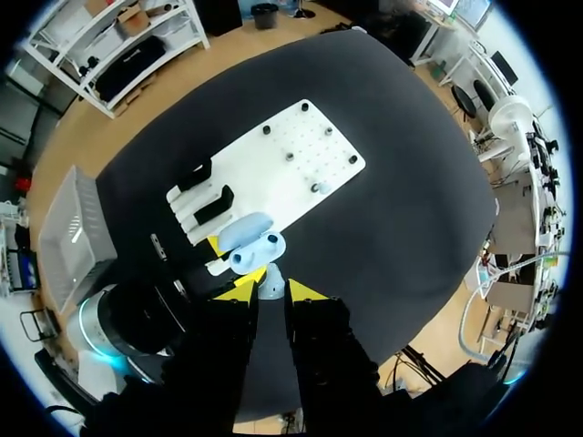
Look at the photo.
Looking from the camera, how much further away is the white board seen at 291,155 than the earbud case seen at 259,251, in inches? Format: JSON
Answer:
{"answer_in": 4.9}
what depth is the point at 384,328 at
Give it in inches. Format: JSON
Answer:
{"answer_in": 10.0}
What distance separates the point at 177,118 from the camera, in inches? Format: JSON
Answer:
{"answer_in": 12.2}
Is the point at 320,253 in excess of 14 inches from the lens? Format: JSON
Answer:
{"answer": false}
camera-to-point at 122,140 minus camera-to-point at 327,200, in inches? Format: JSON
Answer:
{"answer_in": 33.6}
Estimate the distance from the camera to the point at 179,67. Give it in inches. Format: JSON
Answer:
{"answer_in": 47.6}
